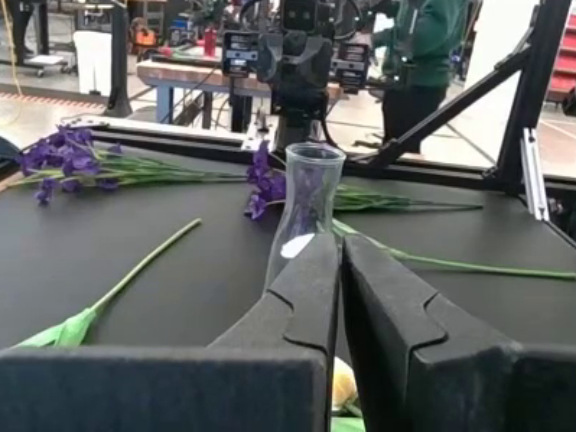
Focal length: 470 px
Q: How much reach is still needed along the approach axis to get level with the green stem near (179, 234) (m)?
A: About 0.364 metres along the axis.
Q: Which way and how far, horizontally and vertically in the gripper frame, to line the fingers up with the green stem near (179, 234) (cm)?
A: Move the gripper 14.4 centimetres left and 18.0 centimetres down.
